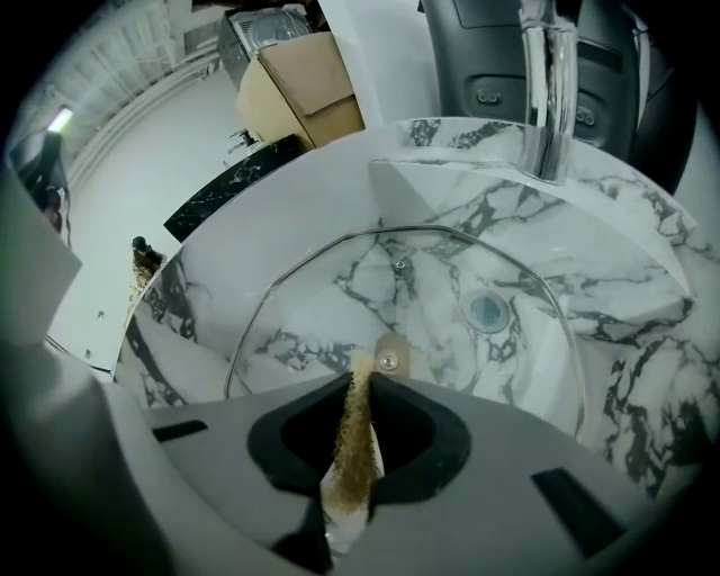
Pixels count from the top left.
Input: Does the spot at pixel (448,385) appear deeper in the image than the spot at pixel (258,281)? Write 1 for yes and 0 for no.
Output: 0
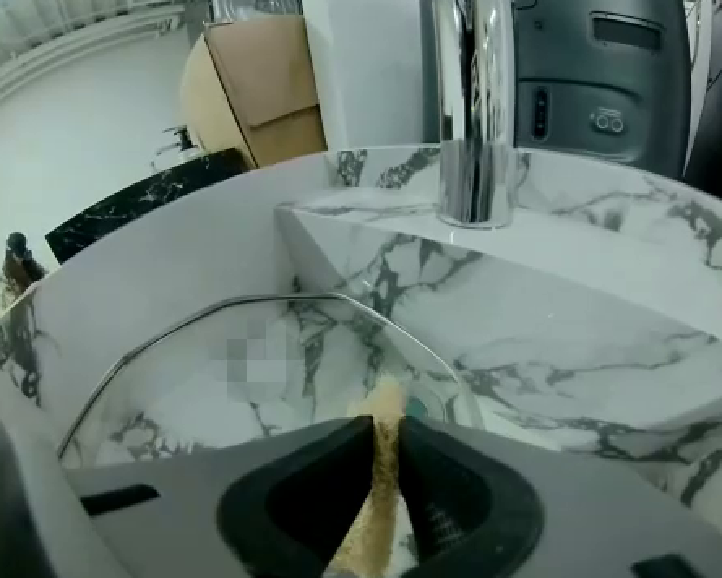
Input: Does the spot at pixel (401,351) appear deeper in the image than the spot at pixel (361,111)? Write 1 for yes and 0 for no.
Output: 0
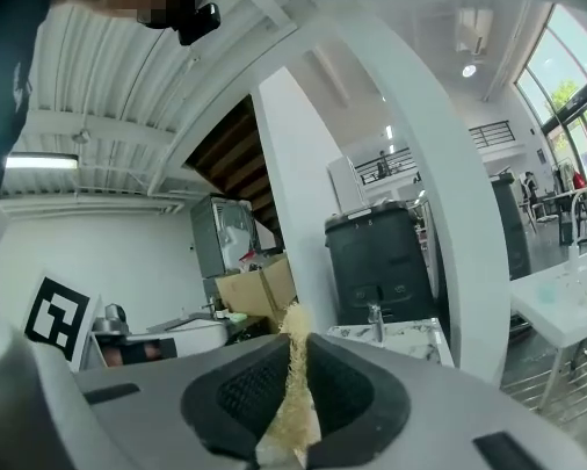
Input: Does the yellow sponge at (295,403) appear deeper in the image than the spot at pixel (396,147)? Write 1 for yes and 0 for no.
Output: 0
